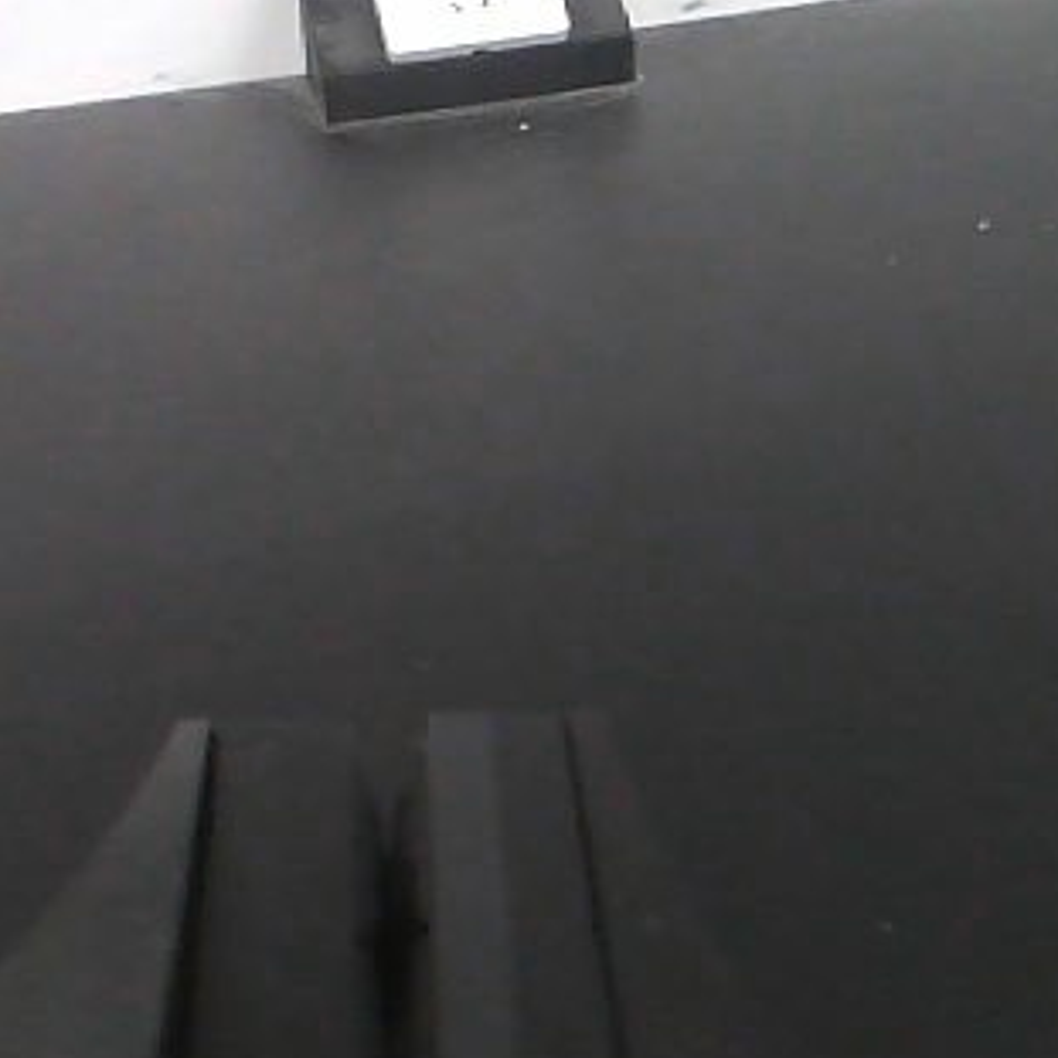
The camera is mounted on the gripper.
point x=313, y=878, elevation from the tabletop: 0.178 m
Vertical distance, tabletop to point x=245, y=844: 0.178 m
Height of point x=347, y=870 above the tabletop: 0.178 m
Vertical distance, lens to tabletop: 0.249 m
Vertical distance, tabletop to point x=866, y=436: 0.000 m
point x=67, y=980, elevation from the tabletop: 0.182 m
